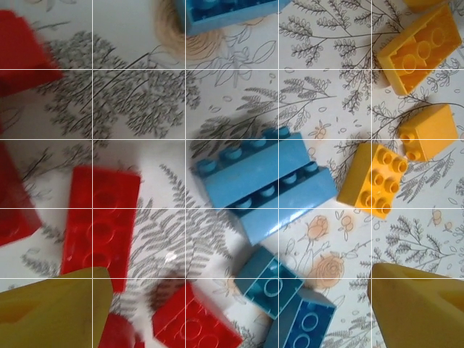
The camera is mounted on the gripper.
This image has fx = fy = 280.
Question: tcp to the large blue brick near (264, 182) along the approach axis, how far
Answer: About 7.1 centimetres.

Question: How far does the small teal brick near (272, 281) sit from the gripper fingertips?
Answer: About 10.1 centimetres.

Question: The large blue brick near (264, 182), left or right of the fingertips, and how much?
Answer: 1.5 centimetres right.

